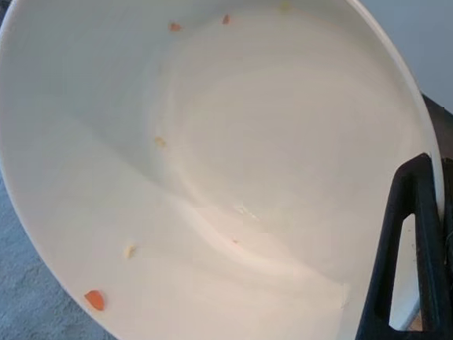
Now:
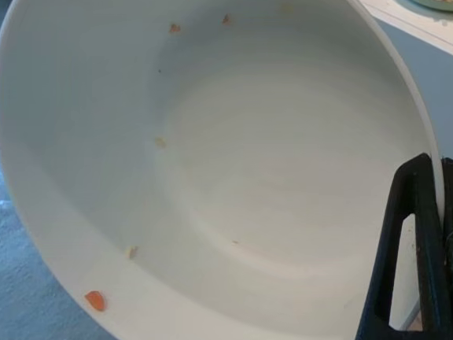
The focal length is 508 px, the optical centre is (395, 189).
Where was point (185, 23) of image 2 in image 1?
moved
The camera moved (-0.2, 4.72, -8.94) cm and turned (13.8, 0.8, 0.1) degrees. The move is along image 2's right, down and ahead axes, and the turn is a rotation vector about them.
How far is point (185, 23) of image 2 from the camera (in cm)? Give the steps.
Match in image 1: it moved, so can't triangulate
Depth by eye ≈ 15.2 cm
